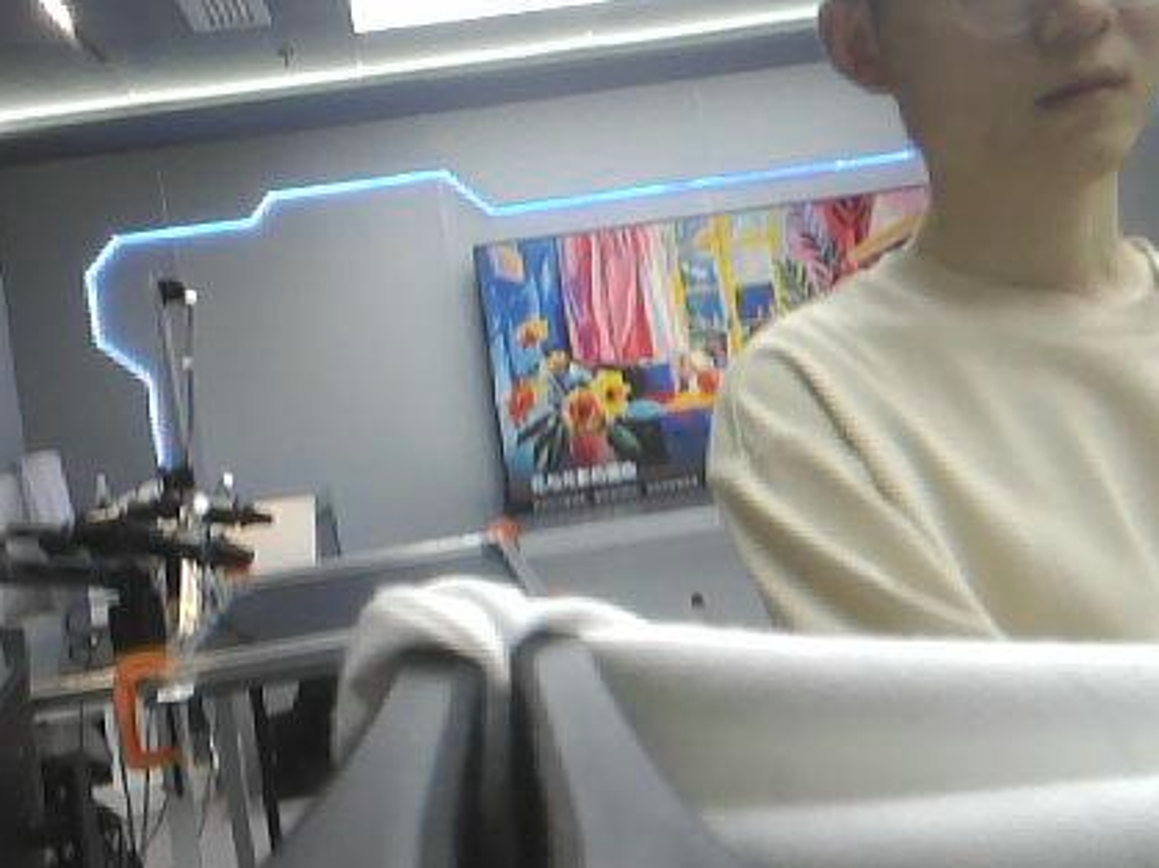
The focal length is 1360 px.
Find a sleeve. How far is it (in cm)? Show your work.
Position in the image: (839, 559)
Edges: (758, 584), (877, 490)
Size in pixels = √((877 − 758)² + (584 − 490)²) = 152 px
Physical size ≈ 8.0 cm
Distance from the camera = focal length × physical size ÷ size in pixels = 1360 × 8.0 ÷ 152 = 71.6 cm
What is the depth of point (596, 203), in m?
5.336
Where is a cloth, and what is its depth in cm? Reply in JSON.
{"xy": [955, 451], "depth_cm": 73.6}
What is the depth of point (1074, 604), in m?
0.705
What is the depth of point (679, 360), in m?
5.328
